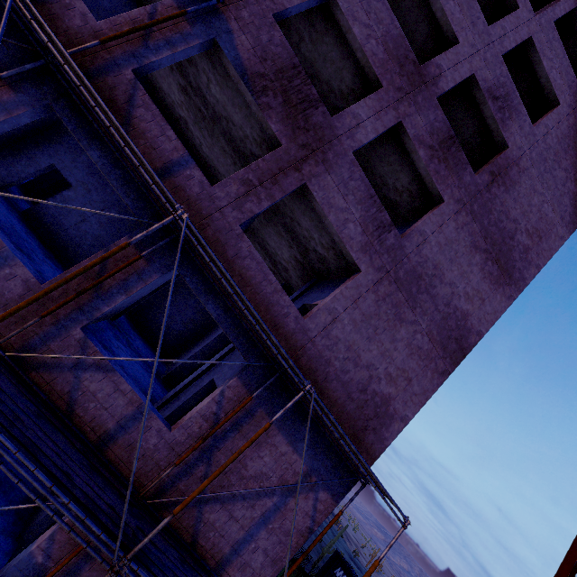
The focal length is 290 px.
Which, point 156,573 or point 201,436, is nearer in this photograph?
point 156,573

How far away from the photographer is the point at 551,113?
37.9 ft

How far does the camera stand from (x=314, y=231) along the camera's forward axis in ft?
32.5

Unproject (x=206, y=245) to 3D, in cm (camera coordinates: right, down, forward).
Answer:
(-143, -75, 505)

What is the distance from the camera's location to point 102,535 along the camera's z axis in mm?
4383

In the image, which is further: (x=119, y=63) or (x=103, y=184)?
(x=103, y=184)

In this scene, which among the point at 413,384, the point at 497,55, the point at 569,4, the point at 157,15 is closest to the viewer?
the point at 157,15

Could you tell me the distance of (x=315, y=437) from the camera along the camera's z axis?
7559 millimetres

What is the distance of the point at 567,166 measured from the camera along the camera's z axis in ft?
38.8

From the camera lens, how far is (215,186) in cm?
687

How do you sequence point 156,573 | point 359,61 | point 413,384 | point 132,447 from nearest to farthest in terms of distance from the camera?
point 156,573 → point 132,447 → point 413,384 → point 359,61

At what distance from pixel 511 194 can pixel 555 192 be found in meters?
2.67

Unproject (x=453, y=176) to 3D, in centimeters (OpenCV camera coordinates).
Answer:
(546, -372, 957)

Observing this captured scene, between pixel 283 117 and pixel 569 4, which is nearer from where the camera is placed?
pixel 283 117

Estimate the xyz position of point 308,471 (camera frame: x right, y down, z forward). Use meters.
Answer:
(0.52, 4.74, 7.46)

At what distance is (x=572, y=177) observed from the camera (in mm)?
11938

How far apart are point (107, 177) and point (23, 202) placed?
1157 centimetres

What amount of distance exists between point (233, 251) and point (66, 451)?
4895 millimetres

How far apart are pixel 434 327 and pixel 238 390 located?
6.29m

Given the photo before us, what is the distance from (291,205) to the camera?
10.0 meters

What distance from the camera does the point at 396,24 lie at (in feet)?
29.3

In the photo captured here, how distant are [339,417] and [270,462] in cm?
209

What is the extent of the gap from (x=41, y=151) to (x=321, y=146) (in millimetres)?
12355
